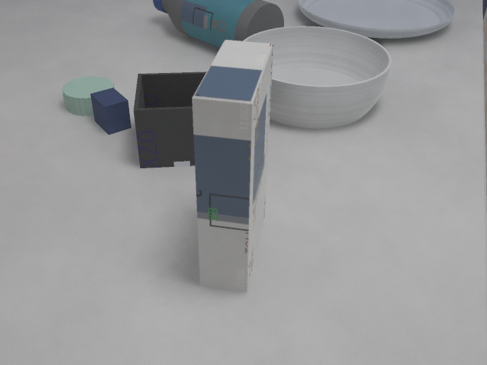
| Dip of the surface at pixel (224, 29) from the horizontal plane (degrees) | 83 |
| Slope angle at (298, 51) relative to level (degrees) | 75 |
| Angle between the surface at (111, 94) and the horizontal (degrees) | 0 |
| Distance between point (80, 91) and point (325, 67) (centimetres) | 23.7 |
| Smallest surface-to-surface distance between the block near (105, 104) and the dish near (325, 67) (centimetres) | 9.8 |
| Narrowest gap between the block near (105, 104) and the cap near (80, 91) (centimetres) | 0.8 |
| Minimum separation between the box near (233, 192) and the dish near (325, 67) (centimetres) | 11.1 |
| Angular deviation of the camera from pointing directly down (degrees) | 54 |
